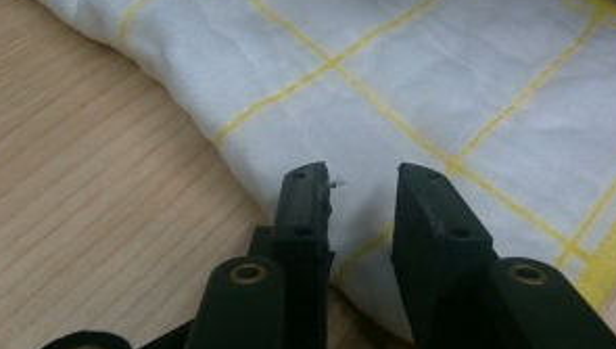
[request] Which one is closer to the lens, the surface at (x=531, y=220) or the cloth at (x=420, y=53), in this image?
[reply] The surface at (x=531, y=220)
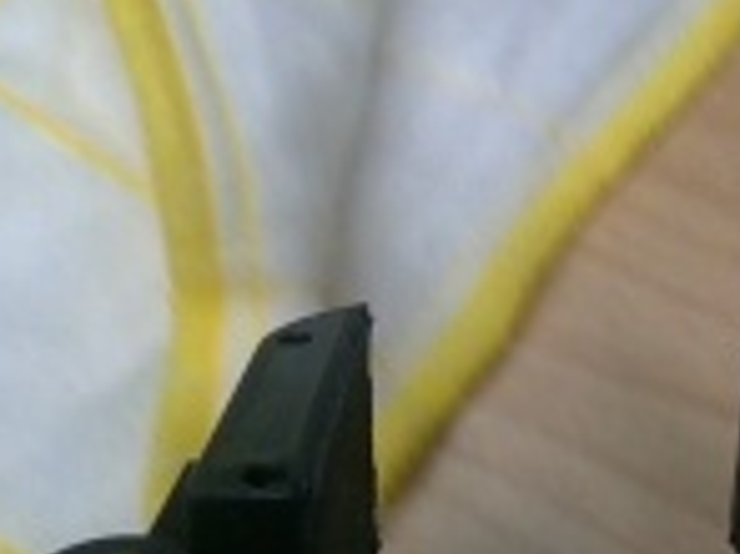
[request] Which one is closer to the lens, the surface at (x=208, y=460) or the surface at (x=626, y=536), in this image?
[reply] The surface at (x=208, y=460)
